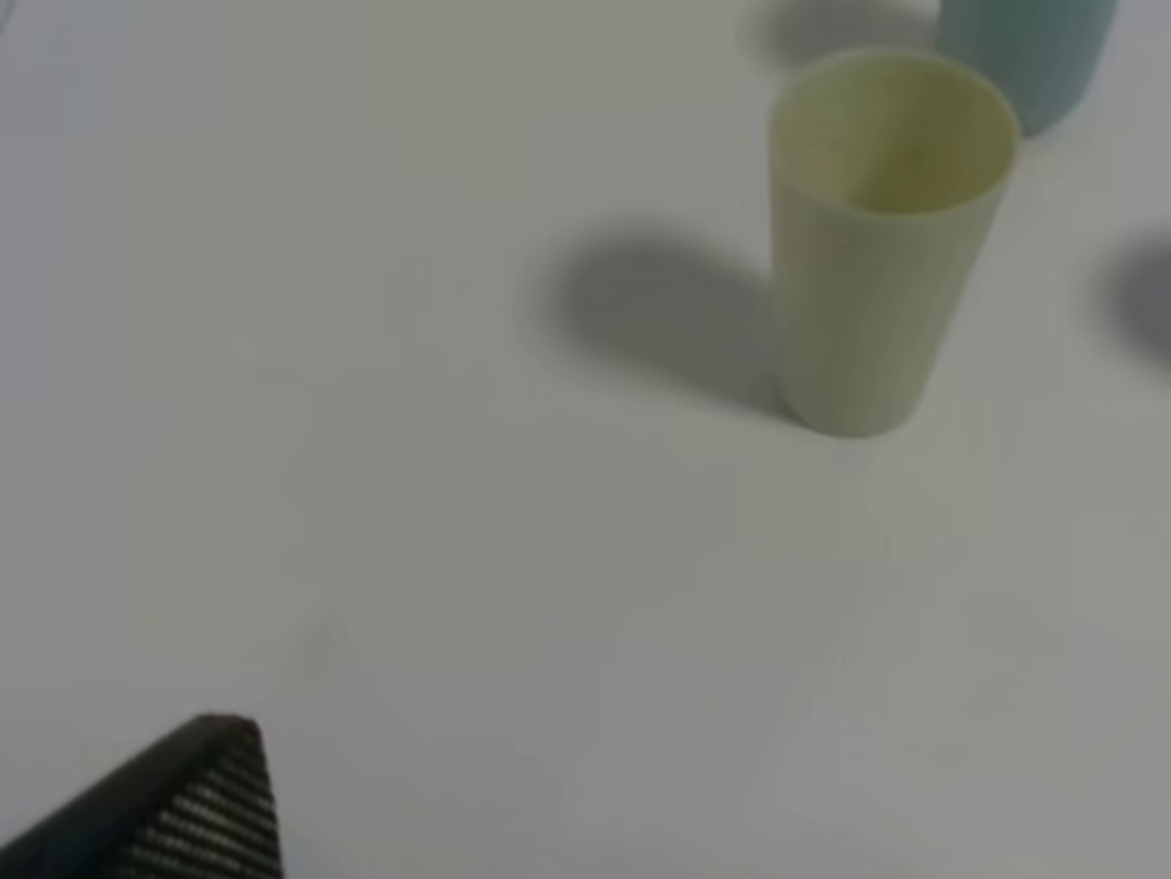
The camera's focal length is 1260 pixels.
Please, the length of the cup at [892, 145] (centimetres)? Just the number.
=> 10.4
Please tell me the depth of the cup at [892, 145] as seen from the camera. Answer in centimetres. Just the number.
=> 32.9
Give me the width of the cup at [892, 145], please. Answer in centimetres. Just the number.
=> 5.1
